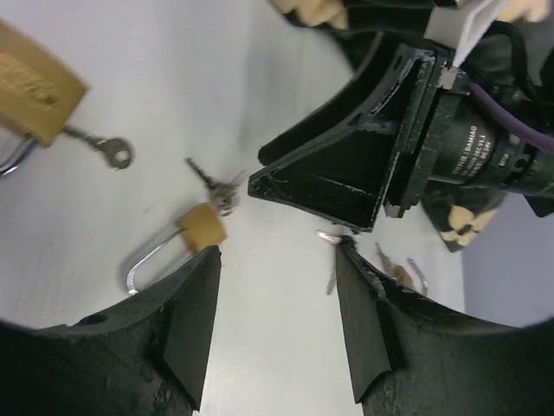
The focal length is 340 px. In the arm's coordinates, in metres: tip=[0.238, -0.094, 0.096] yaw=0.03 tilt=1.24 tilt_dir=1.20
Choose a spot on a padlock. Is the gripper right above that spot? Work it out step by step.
Padlock: pixel (199, 227)
Where the gripper would land: (163, 256)
Gap right in the picture ≈ 0.018 m
Gap up in the picture ≈ 0.018 m
Picture right, in the arm's axes = (cos(yaw), sin(yaw)) = (cos(0.03), sin(0.03)) = (1.000, 0.030)
Picture up, in the arm's axes = (-sin(yaw), cos(yaw)) = (-0.030, 1.000)
Move = gap right · picture right + gap up · picture up = 0.018 · (1.000, 0.030) + 0.018 · (-0.030, 1.000) = (0.017, 0.019) m
New position = tip + move = (0.238, -0.094) + (0.017, 0.019) = (0.255, -0.075) m
Length of the move = √(0.017² + 0.019²) = 0.025 m
Lined up (within 0.02 m)? 0.025 ≥ 0.02, so no
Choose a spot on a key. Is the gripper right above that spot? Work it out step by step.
Key: pixel (116, 149)
Where the gripper would land: (163, 256)
Gap right in the picture ≈ -0.034 m
Gap up in the picture ≈ 0.061 m
Picture right, in the arm's axes = (cos(yaw), sin(yaw)) = (cos(0.03), sin(0.03)) = (1.000, 0.030)
Picture up, in the arm's axes = (-sin(yaw), cos(yaw)) = (-0.030, 1.000)
Move = gap right · picture right + gap up · picture up = -0.034 · (1.000, 0.030) + 0.061 · (-0.030, 1.000) = (-0.036, 0.060) m
New position = tip + move = (0.238, -0.094) + (-0.036, 0.060) = (0.202, -0.034) m
Length of the move = √((-0.036)² + 0.060²) = 0.070 m
Lined up (within 0.02 m)? 0.070 ≥ 0.02, so no
